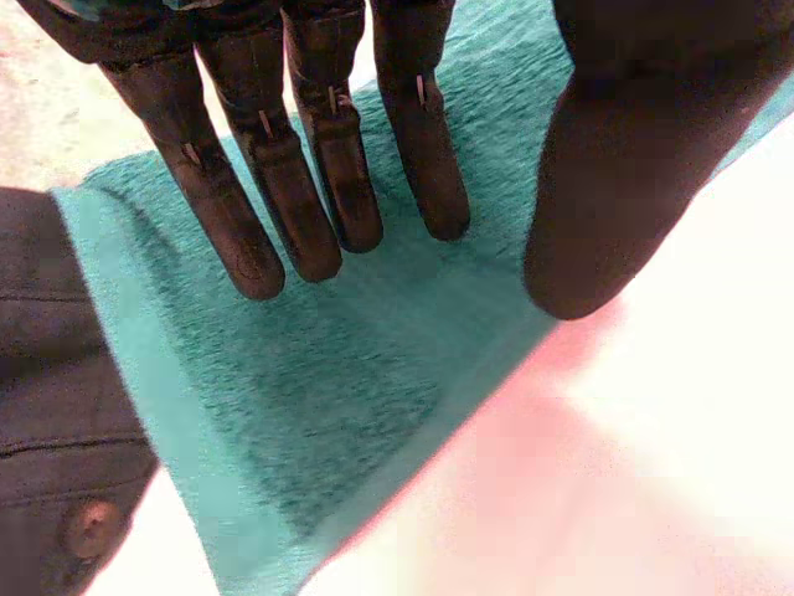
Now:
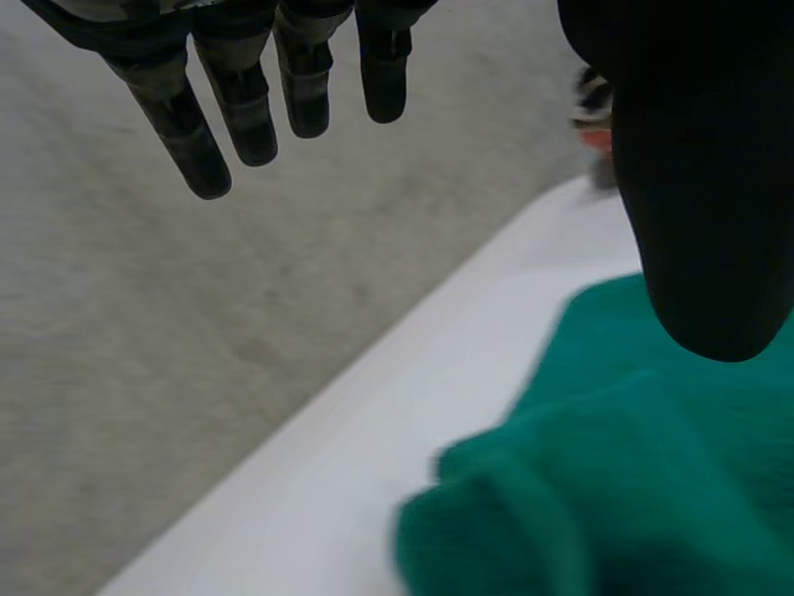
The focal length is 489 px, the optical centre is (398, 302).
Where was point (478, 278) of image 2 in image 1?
out of view
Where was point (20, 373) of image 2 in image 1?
out of view
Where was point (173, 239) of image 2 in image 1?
out of view
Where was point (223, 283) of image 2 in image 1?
out of view
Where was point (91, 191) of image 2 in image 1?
out of view
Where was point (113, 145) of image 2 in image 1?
out of view
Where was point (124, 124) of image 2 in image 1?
out of view
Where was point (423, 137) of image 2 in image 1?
out of view
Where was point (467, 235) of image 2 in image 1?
out of view
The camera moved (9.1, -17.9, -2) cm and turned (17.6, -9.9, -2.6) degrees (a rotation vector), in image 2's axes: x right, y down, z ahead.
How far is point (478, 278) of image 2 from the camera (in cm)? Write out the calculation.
Match in image 1: out of view, so can't triangulate
Depth ≈ 75.5 cm
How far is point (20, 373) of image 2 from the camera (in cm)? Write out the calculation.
Match in image 1: out of view, so can't triangulate
Depth ≈ 53.3 cm
